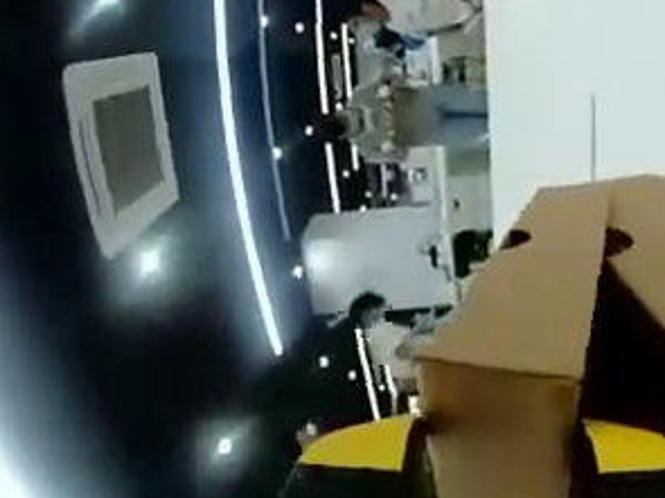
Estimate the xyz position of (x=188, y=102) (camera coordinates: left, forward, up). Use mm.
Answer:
(1151, 3393, 1054)

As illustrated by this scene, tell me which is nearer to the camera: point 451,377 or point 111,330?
point 451,377

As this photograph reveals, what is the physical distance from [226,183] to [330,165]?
2923mm

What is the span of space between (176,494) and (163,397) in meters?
0.659

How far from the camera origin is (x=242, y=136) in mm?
4598

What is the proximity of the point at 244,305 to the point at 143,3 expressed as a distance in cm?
255.5

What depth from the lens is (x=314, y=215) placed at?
6.399 metres

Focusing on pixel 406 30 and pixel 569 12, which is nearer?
pixel 569 12

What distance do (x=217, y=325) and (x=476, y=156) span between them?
2392 mm

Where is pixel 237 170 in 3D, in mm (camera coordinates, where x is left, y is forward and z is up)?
(864, 4147, 671)

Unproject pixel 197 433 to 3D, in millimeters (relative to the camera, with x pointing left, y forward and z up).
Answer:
(1051, 3178, -1308)

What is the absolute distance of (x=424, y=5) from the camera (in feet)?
7.845

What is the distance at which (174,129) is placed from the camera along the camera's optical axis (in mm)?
3230

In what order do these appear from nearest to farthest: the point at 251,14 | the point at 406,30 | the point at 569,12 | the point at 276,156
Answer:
1. the point at 569,12
2. the point at 406,30
3. the point at 251,14
4. the point at 276,156

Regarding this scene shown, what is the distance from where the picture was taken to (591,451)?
8.6 centimetres

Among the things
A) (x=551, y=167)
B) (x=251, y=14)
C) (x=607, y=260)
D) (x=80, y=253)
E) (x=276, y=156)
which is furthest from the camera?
(x=276, y=156)

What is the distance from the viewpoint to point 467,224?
3.216 m

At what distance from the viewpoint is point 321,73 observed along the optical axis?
255.59 inches

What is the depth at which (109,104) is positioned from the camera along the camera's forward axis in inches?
88.91

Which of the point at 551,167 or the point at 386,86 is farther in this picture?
the point at 386,86

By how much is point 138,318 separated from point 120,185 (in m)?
0.836

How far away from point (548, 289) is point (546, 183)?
47.5cm

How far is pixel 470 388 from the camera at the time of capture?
9.9 centimetres
